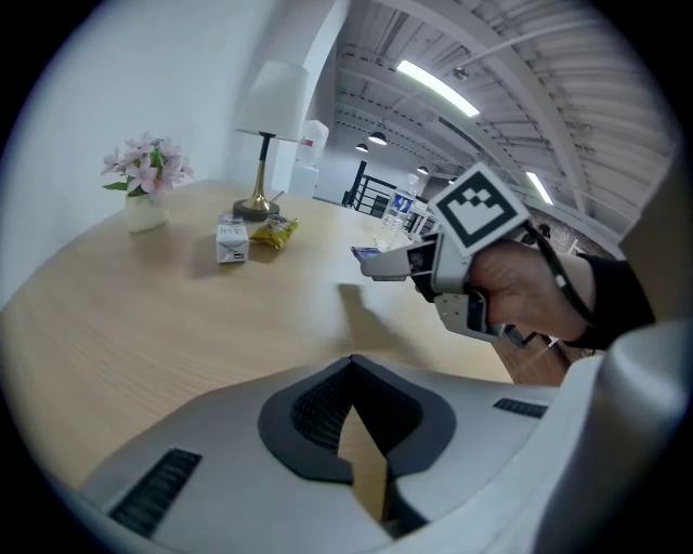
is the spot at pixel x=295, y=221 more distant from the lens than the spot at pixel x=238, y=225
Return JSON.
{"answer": true}
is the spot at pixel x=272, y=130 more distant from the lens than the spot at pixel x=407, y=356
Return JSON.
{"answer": true}
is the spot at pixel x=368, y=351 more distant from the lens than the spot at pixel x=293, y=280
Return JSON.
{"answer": false}
